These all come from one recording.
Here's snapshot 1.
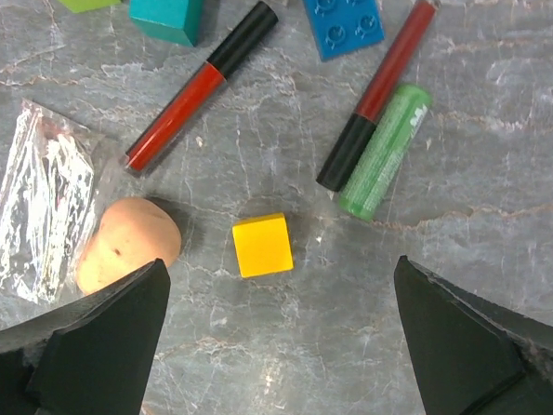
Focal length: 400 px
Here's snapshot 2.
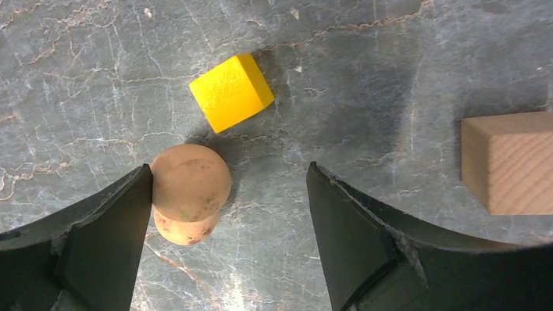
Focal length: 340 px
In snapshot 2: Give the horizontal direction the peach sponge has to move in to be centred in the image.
Right

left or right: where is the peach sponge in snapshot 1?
Left

